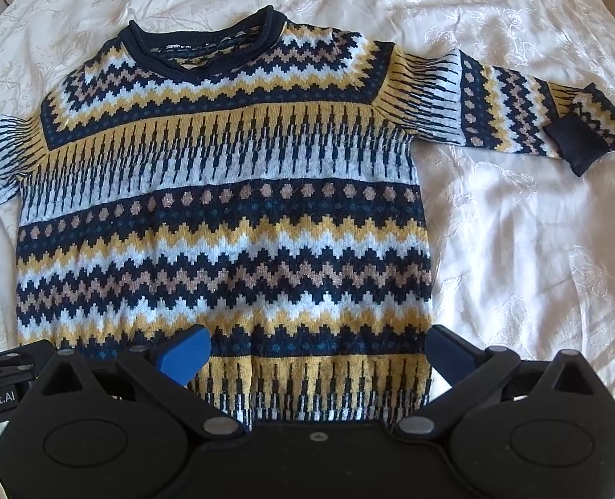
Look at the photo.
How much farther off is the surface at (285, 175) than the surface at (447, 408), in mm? 209
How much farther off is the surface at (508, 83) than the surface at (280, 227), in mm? 46
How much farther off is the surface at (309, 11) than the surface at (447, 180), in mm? 56
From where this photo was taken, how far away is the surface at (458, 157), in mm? 281
